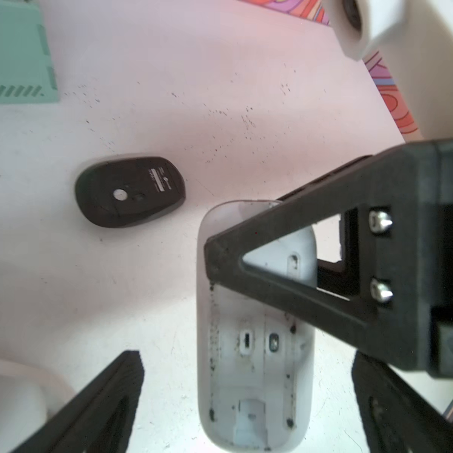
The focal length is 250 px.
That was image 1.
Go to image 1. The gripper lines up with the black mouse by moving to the left.
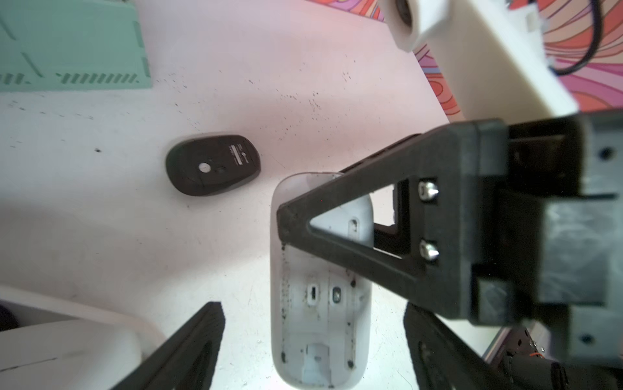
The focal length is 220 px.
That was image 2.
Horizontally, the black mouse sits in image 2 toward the left.
